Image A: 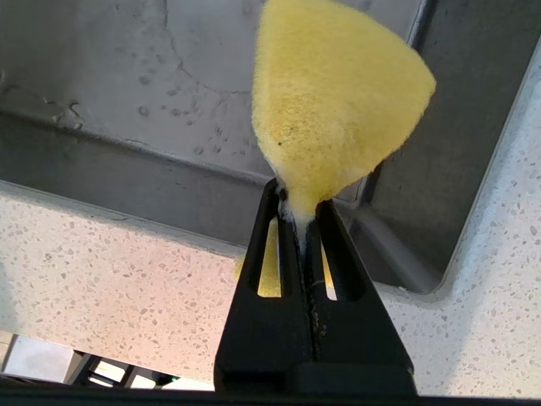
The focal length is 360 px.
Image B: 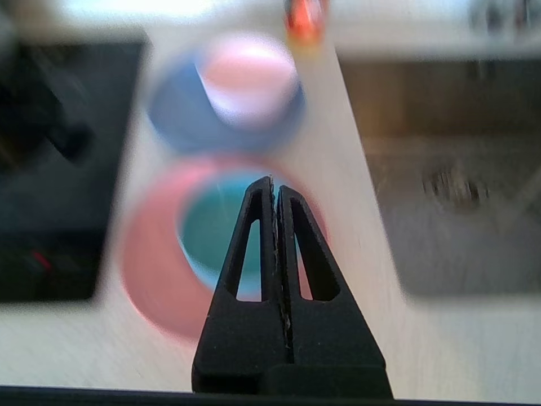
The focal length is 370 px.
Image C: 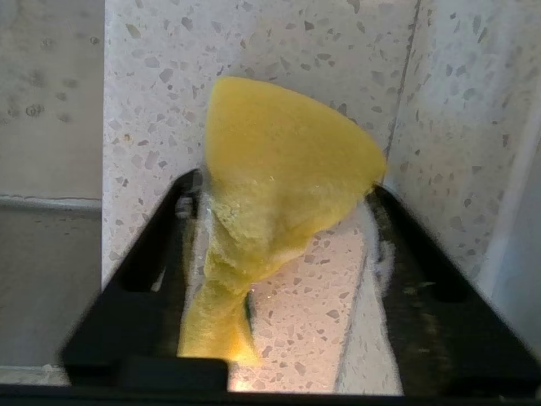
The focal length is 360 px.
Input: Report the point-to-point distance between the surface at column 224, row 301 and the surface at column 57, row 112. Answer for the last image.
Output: about 0.24 meters
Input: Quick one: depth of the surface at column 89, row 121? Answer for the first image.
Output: about 0.42 meters
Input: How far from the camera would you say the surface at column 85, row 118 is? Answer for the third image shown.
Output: about 0.30 meters
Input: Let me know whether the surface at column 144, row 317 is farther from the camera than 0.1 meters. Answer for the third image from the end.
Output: yes
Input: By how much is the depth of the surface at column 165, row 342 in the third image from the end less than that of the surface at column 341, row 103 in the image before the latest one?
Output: 0.25 meters
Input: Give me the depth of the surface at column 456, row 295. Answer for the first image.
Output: about 0.25 meters
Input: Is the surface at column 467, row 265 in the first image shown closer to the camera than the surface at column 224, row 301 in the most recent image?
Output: no
